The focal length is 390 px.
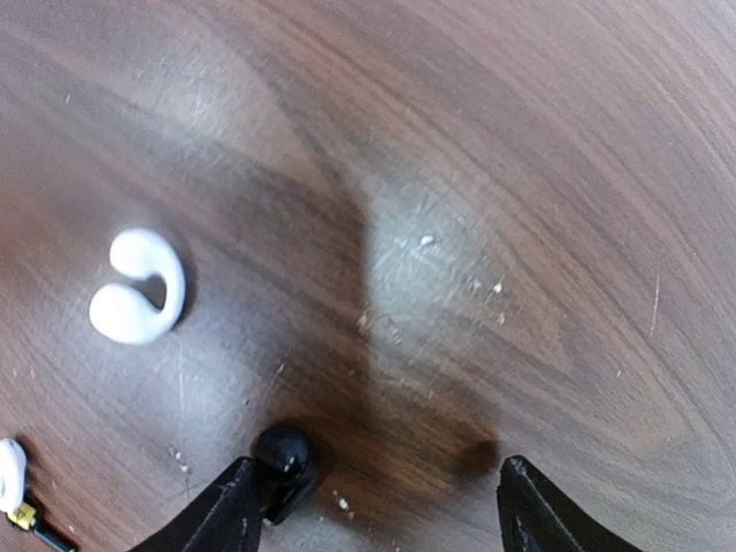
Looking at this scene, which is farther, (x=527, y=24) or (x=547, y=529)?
(x=527, y=24)

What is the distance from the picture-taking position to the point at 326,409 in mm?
95

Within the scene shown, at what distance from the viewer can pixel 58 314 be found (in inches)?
3.50

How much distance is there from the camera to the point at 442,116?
0.308ft

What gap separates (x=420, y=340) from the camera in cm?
9.5

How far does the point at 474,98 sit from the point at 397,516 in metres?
0.118

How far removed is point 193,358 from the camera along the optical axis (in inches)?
3.63

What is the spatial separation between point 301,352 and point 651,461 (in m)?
0.125

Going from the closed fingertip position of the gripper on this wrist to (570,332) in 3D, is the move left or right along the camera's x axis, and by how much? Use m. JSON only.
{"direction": "right", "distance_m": 0.053}

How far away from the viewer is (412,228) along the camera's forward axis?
94 mm

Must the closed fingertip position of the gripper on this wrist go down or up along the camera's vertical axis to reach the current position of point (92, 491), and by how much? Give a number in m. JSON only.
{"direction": "down", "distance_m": 0.017}

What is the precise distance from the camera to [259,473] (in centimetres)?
9.3

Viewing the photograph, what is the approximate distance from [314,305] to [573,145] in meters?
0.083

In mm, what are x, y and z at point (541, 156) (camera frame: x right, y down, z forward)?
(45, -31, 96)

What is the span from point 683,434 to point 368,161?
14.4 cm

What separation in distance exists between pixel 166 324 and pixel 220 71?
2.66 inches

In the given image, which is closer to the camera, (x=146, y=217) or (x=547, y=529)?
(x=547, y=529)

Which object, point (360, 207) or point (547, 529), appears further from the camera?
point (360, 207)

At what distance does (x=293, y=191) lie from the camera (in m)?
0.092

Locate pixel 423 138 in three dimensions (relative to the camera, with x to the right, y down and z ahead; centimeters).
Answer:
(1.3, -3.4, 9.4)

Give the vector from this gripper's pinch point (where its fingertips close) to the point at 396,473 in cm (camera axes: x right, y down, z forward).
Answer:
(0.4, 0.0, 0.4)

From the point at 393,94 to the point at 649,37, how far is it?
0.101 meters

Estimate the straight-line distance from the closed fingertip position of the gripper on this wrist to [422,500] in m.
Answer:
0.017

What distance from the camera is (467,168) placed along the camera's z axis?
9.5 cm

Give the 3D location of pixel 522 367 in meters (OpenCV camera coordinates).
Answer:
(0.040, 0.025, 0.097)
